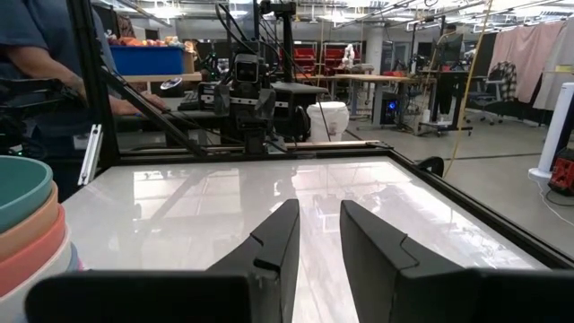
(1) Estimate the camera's range to the point at column 447, row 111. (Unit: meters) Format: JSON
Solution: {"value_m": 4.61}
(2) Which of the point at column 36, row 220 and the point at column 558, row 139 is at the greater distance from the camera? Format: JSON
Solution: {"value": "point at column 558, row 139"}
(3) how far away is the point at column 374, row 22 from the camera in this shot
(Unit: meters) Format: JSON
Solution: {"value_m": 5.01}
(4) distance camera the point at column 208, row 257
(Unit: meters) Format: JSON
Solution: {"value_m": 0.41}
(5) Say the depth of the point at column 203, row 22. (Unit: meters) Format: JSON
Solution: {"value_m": 4.25}
(6) Please give distance of the point at column 558, row 139 from the point at column 166, row 287. (Unit: meters) Format: JSON
Solution: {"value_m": 3.96}
(7) Tell me the distance between the camera and the point at column 166, row 287. (Unit: meters) Format: JSON
Solution: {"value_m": 0.03}
